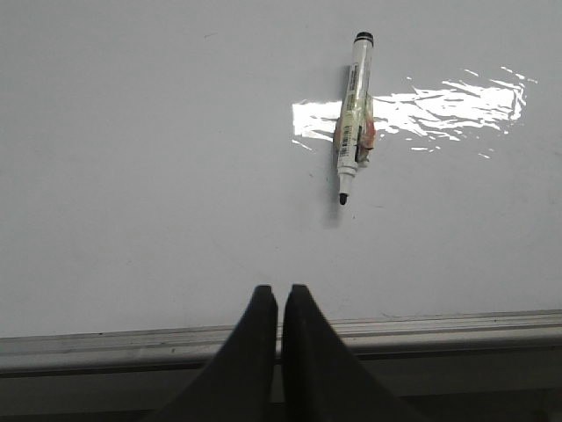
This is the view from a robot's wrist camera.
Checking: how far is the whiteboard seen at (133, 158) from my camera right now in inches? Answer in JSON.
Answer: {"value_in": 12.9}
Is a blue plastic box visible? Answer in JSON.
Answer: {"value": false}
Give a pixel on a white marker, and its distance along the optical axis in inches. Answer in JSON.
Answer: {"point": [353, 119], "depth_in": 12.2}
